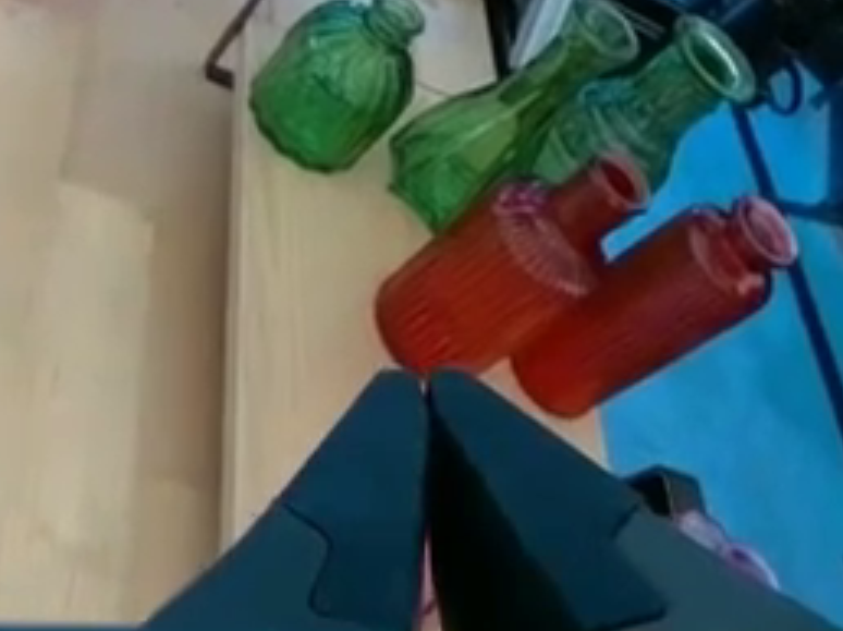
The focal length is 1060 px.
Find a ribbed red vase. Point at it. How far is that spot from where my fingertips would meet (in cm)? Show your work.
Where the fingertips would meet: at (415, 411), depth ~ 11.0 cm
Ribbed red vase: at (498, 276), depth ~ 43.7 cm
Forward = object depth - fingertip depth = 43.7 - 11.0 = 32.7 cm
Right of the fingertips ~ 6.5 cm
Down from the fingertips ~ 0.1 cm
Distance = sqrt(forward**2 + right**2 + down**2) = sqrt(32.7**2 + 6.5**2 + 0.1**2) = 33.3 cm
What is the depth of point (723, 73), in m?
0.49
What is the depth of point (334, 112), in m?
0.48
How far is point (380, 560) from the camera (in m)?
0.07
